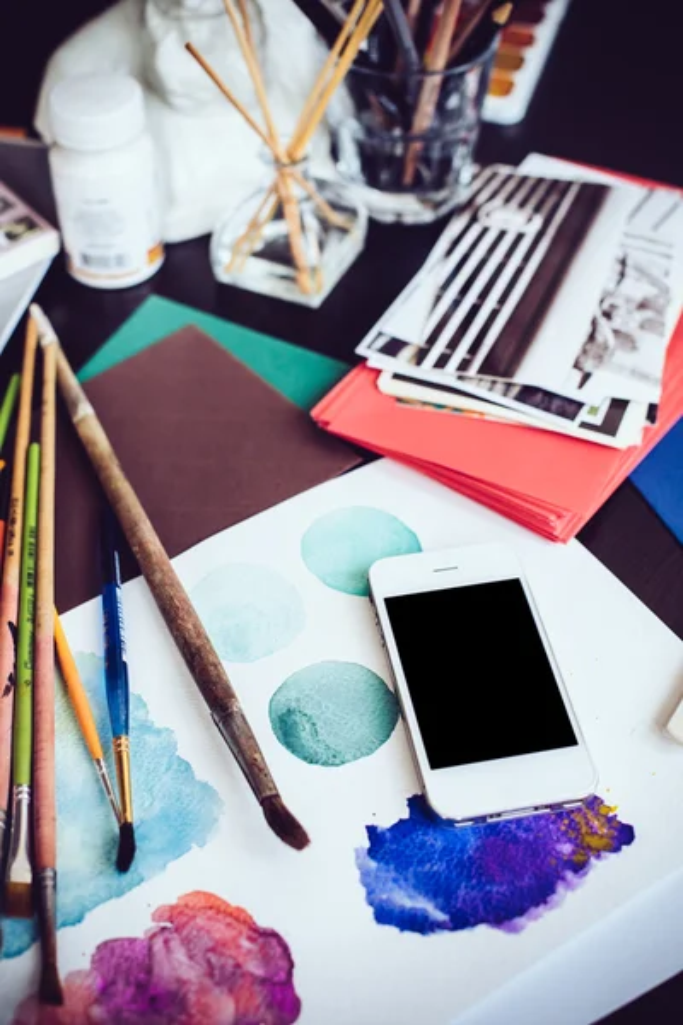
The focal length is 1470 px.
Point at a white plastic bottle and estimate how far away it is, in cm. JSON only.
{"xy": [105, 181], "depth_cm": 68.4}
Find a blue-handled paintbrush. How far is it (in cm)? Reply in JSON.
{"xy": [116, 687], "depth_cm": 56.1}
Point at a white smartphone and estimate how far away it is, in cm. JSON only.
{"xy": [480, 685], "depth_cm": 56.1}
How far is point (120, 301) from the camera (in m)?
0.739
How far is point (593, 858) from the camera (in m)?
0.530
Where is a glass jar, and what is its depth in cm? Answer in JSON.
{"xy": [407, 146], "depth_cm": 74.9}
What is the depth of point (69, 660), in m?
0.575
